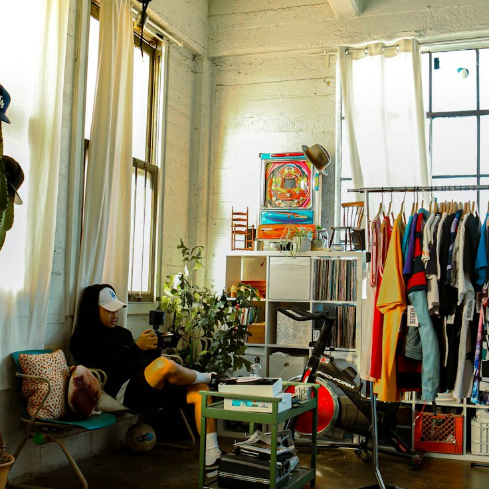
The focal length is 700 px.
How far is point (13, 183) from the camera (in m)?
3.695
